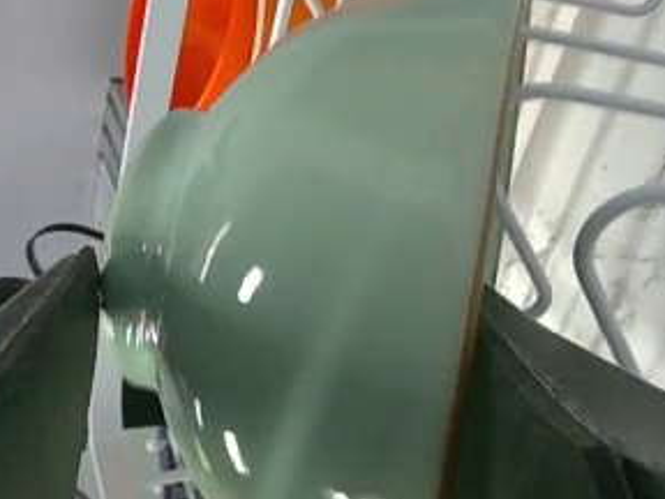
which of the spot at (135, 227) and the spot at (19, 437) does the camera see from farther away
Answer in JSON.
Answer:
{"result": "spot at (135, 227)"}
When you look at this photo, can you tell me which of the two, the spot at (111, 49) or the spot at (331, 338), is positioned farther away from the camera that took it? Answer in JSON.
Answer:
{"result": "spot at (111, 49)"}
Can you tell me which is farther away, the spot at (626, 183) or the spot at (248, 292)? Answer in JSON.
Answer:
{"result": "spot at (626, 183)"}
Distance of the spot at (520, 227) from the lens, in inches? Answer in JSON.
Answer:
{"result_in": 10.6}
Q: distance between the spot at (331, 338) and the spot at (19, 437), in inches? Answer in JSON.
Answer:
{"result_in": 1.5}
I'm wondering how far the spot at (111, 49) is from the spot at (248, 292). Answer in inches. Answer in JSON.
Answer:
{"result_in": 26.3}
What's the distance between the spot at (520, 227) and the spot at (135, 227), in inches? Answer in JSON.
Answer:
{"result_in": 5.9}
